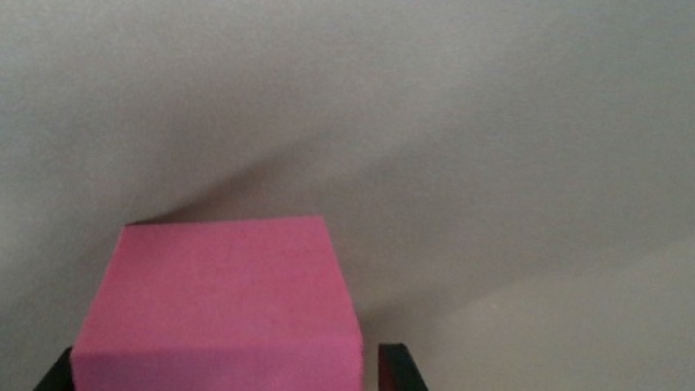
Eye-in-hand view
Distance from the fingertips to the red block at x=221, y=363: 5.4 cm.
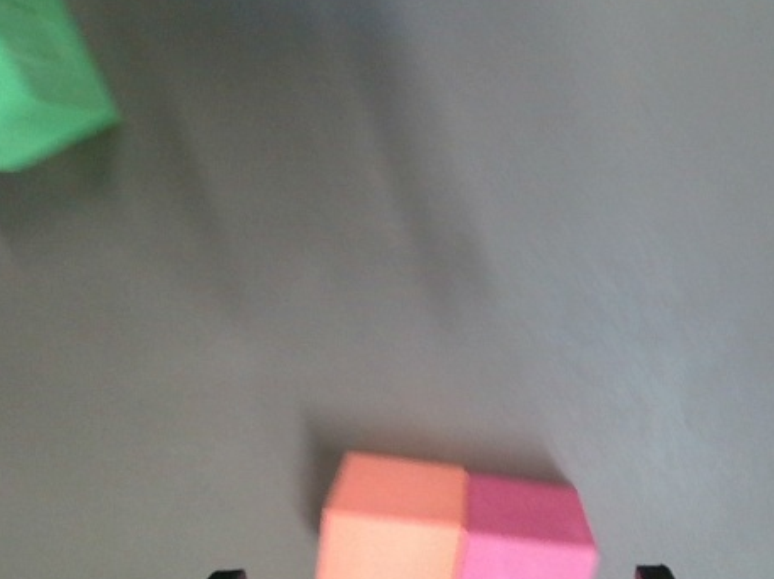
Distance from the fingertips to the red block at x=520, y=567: 14.0 cm.
